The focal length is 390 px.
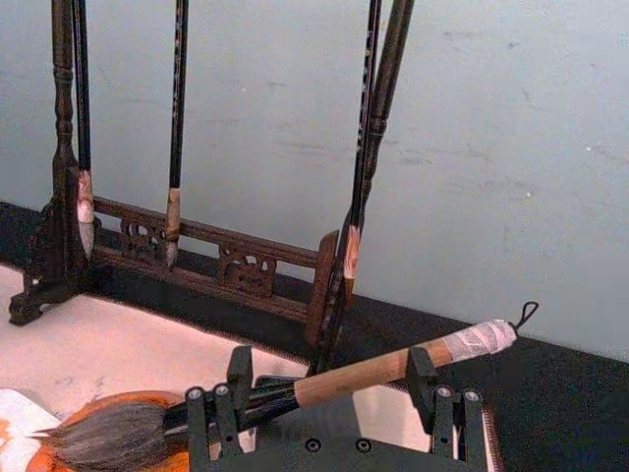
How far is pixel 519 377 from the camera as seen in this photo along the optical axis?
0.36 m

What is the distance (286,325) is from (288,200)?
15.4cm

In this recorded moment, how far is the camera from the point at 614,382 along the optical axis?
1.210 ft

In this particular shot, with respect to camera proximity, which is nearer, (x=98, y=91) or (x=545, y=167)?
(x=545, y=167)

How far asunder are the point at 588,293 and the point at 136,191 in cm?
54.7

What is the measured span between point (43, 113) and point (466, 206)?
54.3 cm

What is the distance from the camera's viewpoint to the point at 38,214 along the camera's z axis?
0.54 metres

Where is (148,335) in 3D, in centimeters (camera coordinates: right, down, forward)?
(-14.2, 8.7, 33.5)

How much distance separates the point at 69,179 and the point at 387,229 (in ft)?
1.03

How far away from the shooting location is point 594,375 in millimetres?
374

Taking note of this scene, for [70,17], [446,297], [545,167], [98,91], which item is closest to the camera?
[70,17]

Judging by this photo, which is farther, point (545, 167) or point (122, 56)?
point (122, 56)

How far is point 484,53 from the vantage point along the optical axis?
358 mm

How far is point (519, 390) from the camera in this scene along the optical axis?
1.117ft

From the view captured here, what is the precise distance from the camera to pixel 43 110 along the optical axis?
50.5cm

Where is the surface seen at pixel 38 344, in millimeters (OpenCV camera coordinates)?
(-221, 88, 310)

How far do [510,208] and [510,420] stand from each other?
0.664 feet

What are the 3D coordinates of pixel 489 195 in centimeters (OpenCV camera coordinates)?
(18.3, -4.2, 39.7)

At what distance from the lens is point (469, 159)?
15.41 inches

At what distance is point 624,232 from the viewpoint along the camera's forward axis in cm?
37.7

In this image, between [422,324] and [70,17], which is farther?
[422,324]

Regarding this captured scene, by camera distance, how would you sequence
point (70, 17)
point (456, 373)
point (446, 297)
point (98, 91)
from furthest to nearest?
point (98, 91), point (446, 297), point (456, 373), point (70, 17)

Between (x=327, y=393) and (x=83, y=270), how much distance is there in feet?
0.92
